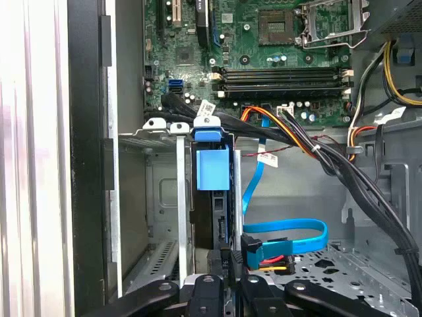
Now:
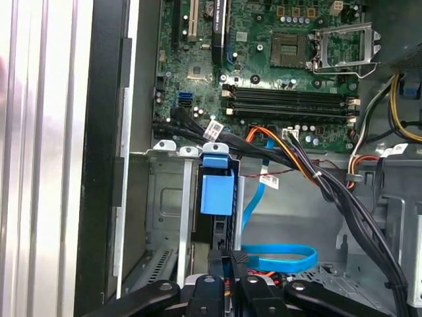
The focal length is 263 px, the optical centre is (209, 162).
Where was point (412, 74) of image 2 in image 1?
[404, 40]
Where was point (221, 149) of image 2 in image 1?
[213, 122]
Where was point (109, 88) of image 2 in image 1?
[90, 68]
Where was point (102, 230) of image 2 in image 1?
[96, 215]
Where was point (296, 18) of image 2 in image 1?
out of view
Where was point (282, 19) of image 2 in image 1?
out of view
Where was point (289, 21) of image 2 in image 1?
out of view
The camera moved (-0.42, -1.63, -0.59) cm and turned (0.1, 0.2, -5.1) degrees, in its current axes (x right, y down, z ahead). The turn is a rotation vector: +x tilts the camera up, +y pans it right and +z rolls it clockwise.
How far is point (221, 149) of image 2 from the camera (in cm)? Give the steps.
In image 1: (213, 122)
Lens distortion: small
Without the rotation = (213, 122) rotated by (-0.1, -0.2, 5.1) degrees = (216, 123)
Disparity in y = 123 - 149 = -26 px
Pixels from centre = 123 - 162 = -39 px
Depth = (focal length * move down - pixels from centre * move ahead) / disparity = (263 * (-1.63) - (-39) * (-0.59)) / (-26) = (-428.69 - 23.01) / (-26) = -451.7 / (-26) = 17.4 cm
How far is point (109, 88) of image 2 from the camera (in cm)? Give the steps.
In image 1: (90, 68)
Lens distortion: small
Without the rotation = (90, 68) rotated by (-0.1, -0.2, 5.1) degrees = (98, 58)
Disparity in y = 58 - 88 = -30 px
Pixels from centre = 58 - 162 = -104 px
Depth = (focal length * move down - pixels from centre * move ahead) / disparity = (263 * (-1.63) - (-104) * (-0.59)) / (-30) = (-428.69 - 61.36) / (-30) = -490.05 / (-30) = 16.3 cm
